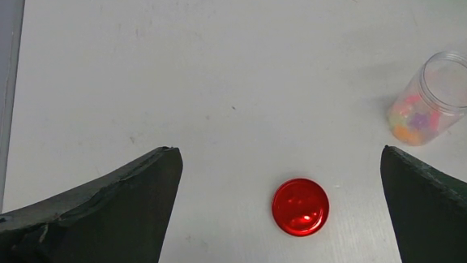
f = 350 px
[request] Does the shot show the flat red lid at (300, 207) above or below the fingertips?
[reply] Below
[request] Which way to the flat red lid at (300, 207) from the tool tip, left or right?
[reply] right
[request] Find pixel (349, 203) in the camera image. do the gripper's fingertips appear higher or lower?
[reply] Higher
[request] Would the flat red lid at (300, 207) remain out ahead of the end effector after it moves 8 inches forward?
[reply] No
